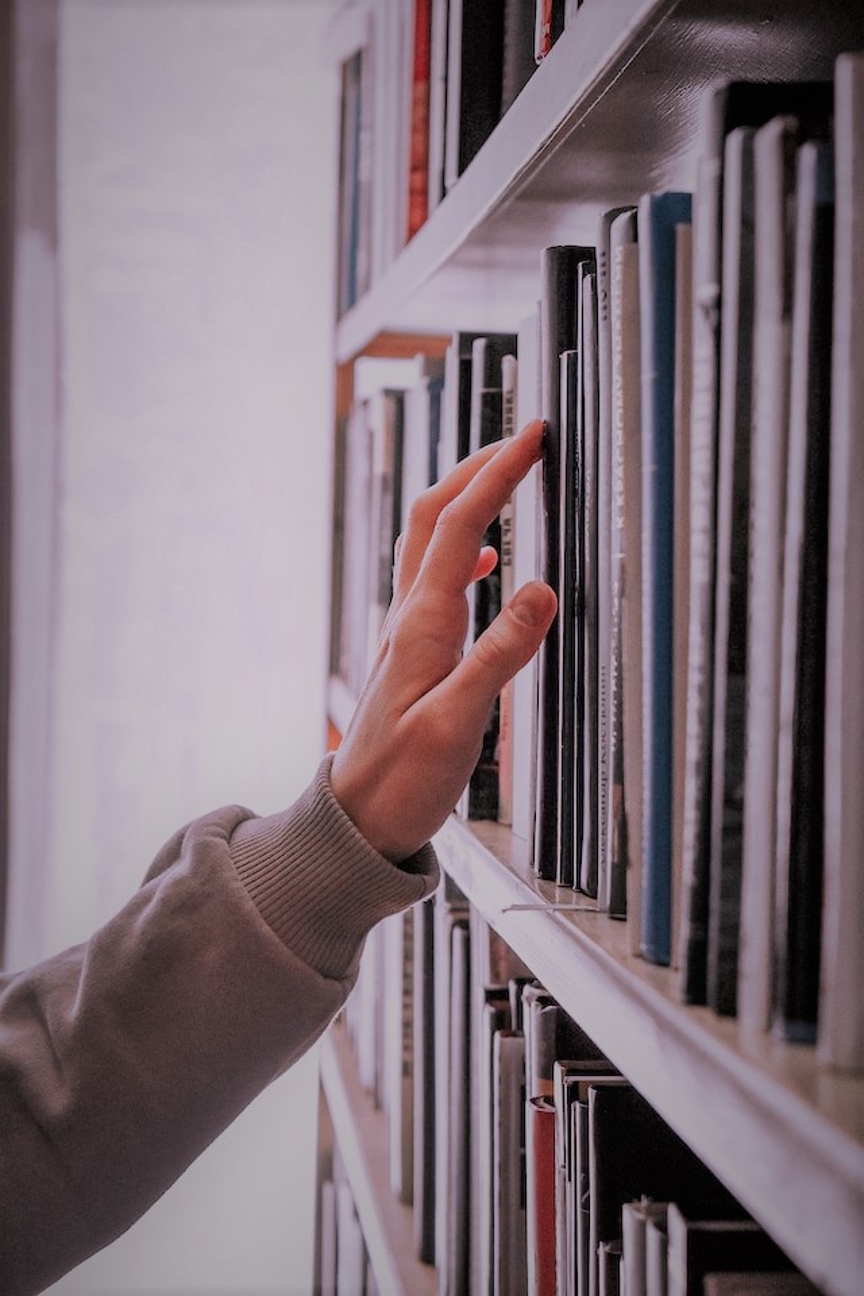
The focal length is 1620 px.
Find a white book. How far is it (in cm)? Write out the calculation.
Pixel: (766, 555)
Edges: (752, 1028), (786, 116)
Size in the image = √((786 - 752)² + (1028 - 116)²) = 913 px
True size ≈ 26.5 cm
Distance = focal length × true size / size in the image = 1620 × 26.5 / 913 = 47.0 cm
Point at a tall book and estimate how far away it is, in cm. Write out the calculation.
Pixel: (701, 506)
Edges: (687, 999), (735, 81)
Size in the image = √((735 - 687)² + (999 - 81)²) = 919 px
True size ≈ 28.2 cm
Distance = focal length × true size / size in the image = 1620 × 28.2 / 919 = 49.7 cm
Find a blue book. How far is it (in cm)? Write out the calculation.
Pixel: (659, 566)
Edges: (654, 960), (659, 193)
Size in the image = √((659 - 654)² + (960 - 193)²) = 767 px
True size ≈ 25.3 cm
Distance = focal length × true size / size in the image = 1620 × 25.3 / 767 = 53.4 cm
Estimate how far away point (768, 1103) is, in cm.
43.1
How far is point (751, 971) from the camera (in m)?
0.47
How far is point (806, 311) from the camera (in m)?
0.46
